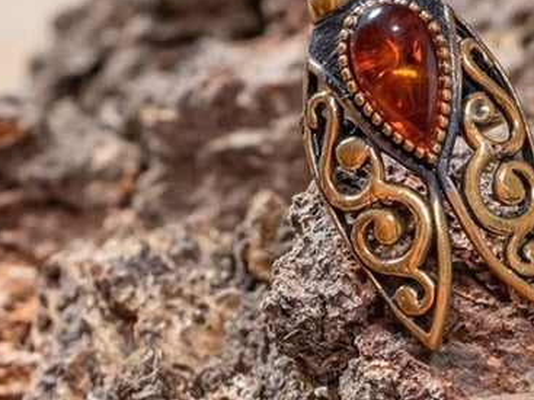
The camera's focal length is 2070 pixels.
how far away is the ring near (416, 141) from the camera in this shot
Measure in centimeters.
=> Roughly 18.4 cm from the viewpoint.
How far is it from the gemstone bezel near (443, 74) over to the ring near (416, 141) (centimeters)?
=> I'd say 0.7 cm.
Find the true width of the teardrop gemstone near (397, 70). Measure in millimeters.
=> Around 7 mm, I'd say.
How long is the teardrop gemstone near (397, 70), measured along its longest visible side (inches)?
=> close to 0.5 in
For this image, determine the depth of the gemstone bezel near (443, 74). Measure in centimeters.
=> About 18.6 cm from the camera.
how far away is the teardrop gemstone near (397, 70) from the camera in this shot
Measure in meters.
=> Roughly 0.185 m from the viewpoint.
